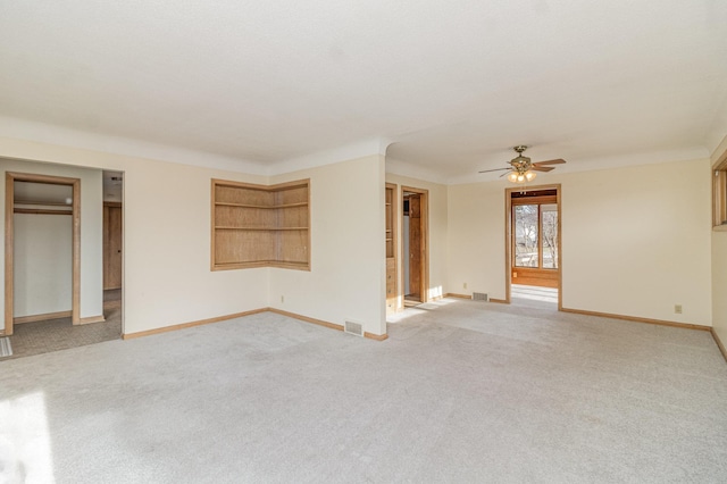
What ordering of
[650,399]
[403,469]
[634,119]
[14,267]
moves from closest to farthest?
[403,469], [650,399], [634,119], [14,267]

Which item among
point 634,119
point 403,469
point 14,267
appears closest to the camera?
point 403,469

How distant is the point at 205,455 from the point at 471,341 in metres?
3.05

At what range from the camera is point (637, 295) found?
5.02 metres

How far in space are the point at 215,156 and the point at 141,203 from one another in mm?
1196

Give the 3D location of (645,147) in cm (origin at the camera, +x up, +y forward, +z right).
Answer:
(128, 460, 381)

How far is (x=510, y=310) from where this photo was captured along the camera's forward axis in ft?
18.6

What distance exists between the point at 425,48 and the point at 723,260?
4.25m

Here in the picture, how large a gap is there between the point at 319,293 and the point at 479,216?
3.59m

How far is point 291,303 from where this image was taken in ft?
17.6

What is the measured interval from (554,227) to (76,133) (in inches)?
387

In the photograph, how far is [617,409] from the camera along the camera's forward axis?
2477 millimetres

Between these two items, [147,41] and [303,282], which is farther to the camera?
[303,282]

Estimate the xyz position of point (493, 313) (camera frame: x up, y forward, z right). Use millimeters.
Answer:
(-1149, 5520, 2105)

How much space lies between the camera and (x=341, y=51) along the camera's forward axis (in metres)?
2.17

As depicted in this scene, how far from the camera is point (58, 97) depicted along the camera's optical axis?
2.89m

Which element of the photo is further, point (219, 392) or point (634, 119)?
point (634, 119)

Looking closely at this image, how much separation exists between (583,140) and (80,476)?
5.52 m

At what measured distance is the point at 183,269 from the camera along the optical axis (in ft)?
15.5

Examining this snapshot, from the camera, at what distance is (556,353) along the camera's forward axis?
3.62 m

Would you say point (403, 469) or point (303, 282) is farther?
point (303, 282)

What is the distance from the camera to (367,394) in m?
2.72

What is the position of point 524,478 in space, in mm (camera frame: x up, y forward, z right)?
(-1236, 1779, 839)
